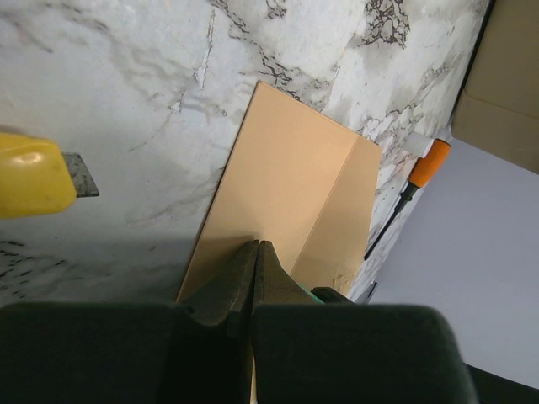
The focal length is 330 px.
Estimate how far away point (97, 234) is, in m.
0.080
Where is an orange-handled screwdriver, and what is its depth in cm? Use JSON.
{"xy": [427, 166], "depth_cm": 42.0}
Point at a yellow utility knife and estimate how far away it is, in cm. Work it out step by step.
Position in the image: (44, 178)
Opposite edges: (49, 140), (49, 213)
Span in the image = 213 - 140 = 73 px
Actual span ≈ 1.3 cm
Distance = focal length * actual span / span in the image = 330 * 1.3 / 73 = 5.9 cm
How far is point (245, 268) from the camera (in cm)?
10.7
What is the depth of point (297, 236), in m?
0.193
